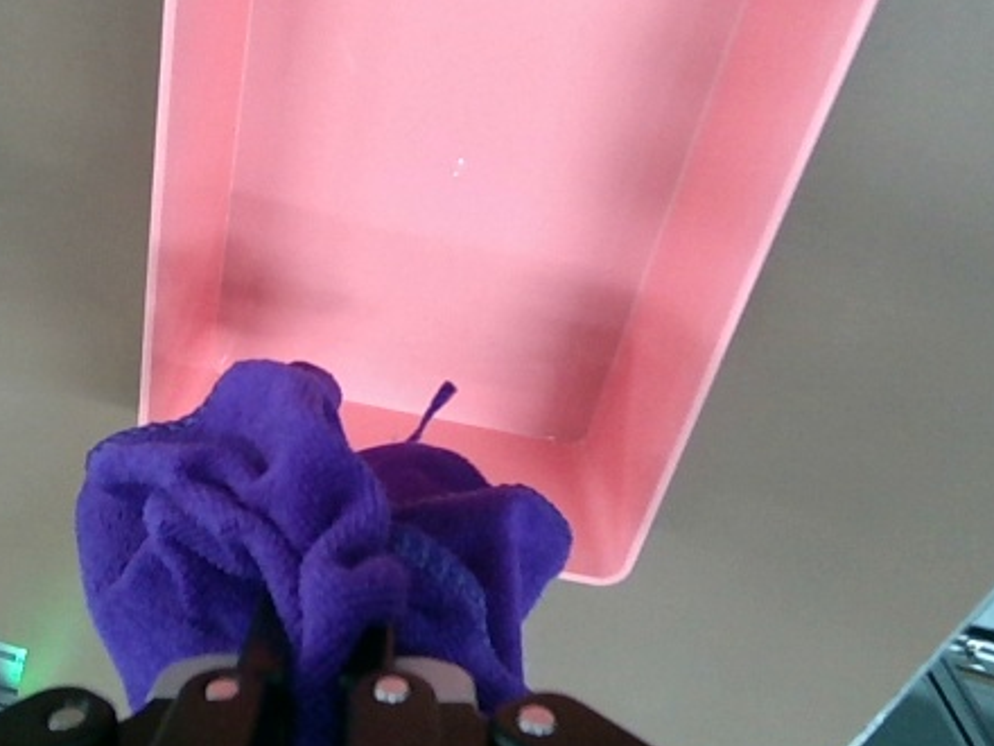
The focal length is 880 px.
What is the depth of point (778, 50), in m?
0.353
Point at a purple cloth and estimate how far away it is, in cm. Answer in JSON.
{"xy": [238, 505], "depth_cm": 14.2}
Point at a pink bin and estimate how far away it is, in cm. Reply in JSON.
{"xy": [513, 37], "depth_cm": 40.1}
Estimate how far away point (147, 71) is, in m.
0.421
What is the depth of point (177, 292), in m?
0.396
